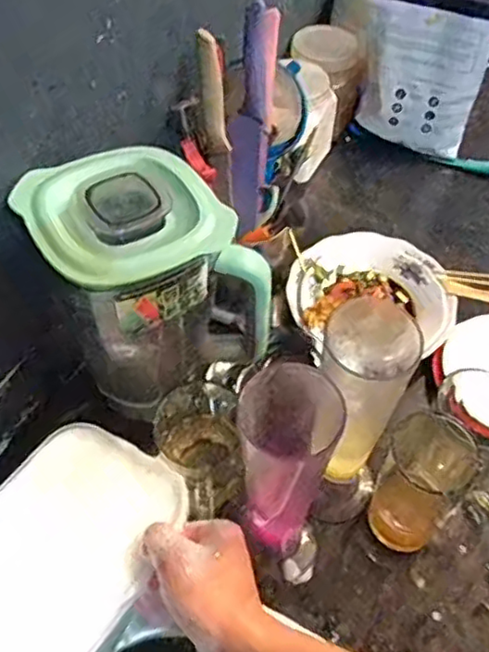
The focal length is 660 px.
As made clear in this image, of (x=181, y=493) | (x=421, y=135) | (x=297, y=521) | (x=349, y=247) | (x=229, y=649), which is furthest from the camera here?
(x=421, y=135)

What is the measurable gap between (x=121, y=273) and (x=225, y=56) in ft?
0.984

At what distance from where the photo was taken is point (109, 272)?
456mm

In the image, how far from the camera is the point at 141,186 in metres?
0.494

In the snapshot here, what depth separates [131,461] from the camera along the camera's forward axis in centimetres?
56.3

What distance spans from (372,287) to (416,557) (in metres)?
0.291

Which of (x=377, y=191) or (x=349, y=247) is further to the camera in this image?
(x=377, y=191)

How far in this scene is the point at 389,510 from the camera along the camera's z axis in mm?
572

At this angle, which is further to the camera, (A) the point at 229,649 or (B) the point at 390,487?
(B) the point at 390,487

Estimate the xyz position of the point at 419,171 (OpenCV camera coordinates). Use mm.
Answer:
(244, -216, 906)

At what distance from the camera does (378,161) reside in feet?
2.998

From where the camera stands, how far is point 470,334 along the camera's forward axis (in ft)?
2.382

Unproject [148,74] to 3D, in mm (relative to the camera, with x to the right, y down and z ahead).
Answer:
(-87, -230, 594)

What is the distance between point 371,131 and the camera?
2.982ft

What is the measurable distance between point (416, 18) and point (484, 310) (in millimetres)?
369

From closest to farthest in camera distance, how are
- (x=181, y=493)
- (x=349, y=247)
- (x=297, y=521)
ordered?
(x=181, y=493) → (x=297, y=521) → (x=349, y=247)

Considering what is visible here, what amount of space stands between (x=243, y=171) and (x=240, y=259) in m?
0.217

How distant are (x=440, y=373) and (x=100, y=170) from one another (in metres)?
0.395

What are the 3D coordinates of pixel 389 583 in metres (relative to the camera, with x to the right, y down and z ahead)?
(0.125, 0.220, 0.583)

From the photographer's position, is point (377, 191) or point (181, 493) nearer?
point (181, 493)

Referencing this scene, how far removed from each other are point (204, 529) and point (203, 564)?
0.034 meters

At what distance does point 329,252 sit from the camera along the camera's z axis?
0.773 metres

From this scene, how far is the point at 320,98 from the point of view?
81.8 cm
